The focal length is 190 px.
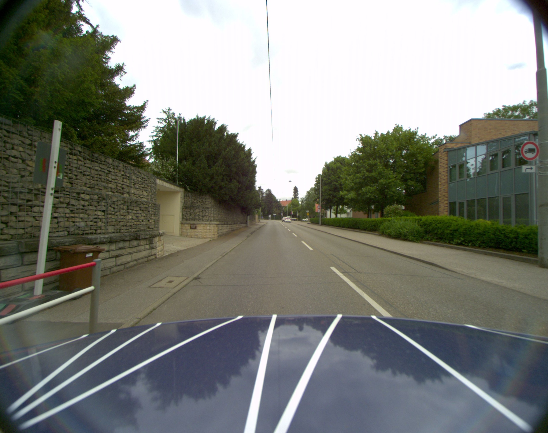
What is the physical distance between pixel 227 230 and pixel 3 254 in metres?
13.6

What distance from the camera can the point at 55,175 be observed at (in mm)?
3186

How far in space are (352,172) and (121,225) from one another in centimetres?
2149

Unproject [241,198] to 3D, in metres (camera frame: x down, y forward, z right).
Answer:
(-1.79, 17.38, -2.99)

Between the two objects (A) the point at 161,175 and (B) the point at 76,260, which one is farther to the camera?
(A) the point at 161,175

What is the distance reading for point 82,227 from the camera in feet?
13.8

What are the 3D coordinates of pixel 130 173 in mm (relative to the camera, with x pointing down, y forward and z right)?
(-1384, 5879, -4407)

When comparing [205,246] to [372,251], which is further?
[205,246]

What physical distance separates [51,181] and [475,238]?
529 inches

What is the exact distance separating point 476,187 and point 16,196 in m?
21.0

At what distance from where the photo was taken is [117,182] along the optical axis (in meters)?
5.37

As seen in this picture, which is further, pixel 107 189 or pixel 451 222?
pixel 451 222

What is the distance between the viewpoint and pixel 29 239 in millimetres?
3322

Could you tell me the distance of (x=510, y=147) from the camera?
1145cm

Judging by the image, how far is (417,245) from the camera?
33.6ft

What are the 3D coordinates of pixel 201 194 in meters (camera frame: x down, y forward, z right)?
(-1.61, 12.85, -4.92)

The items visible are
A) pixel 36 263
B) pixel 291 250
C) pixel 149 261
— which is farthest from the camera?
pixel 291 250

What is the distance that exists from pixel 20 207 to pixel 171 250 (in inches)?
228

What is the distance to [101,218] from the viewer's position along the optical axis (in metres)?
4.71

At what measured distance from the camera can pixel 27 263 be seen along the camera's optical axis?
316 cm

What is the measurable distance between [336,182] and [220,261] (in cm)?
2889

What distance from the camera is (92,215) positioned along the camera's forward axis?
445cm

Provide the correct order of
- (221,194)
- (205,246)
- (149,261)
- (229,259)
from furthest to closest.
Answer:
(221,194), (205,246), (229,259), (149,261)
